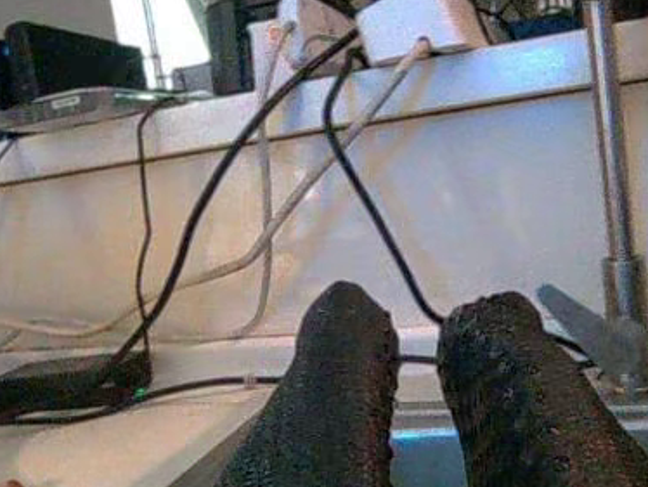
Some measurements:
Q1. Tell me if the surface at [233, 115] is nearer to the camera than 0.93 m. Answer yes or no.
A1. Yes.

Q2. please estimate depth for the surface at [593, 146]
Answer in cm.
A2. I'd say 47.5 cm.

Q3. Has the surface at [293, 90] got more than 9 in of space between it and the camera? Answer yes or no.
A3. Yes.

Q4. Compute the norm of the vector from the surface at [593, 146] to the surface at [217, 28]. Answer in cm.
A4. About 34.5 cm.

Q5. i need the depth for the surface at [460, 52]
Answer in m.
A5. The depth is 0.483 m.

